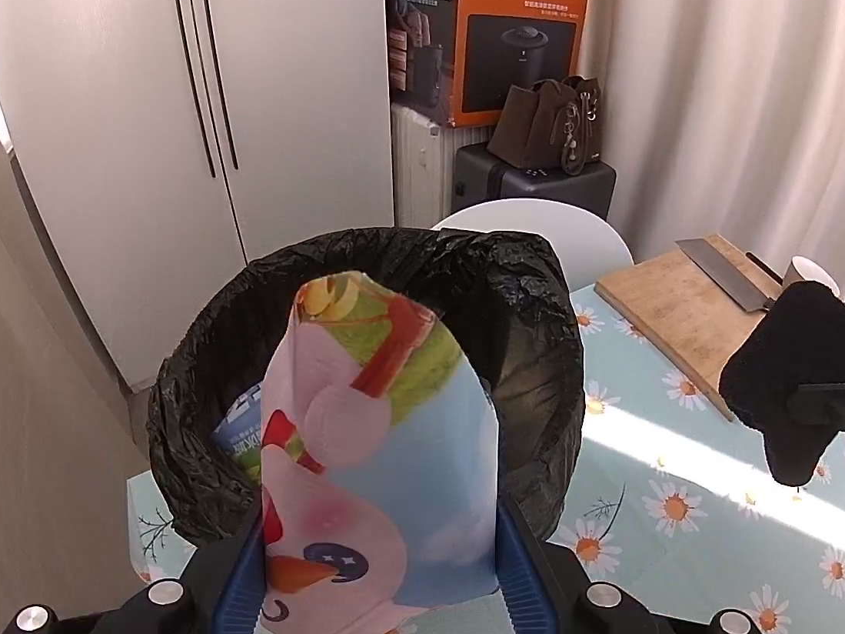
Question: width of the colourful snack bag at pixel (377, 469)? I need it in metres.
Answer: 0.050 meters

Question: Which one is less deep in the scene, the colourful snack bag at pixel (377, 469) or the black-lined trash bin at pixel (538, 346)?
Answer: the colourful snack bag

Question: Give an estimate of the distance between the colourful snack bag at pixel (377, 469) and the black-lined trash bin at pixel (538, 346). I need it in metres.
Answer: 0.238 meters

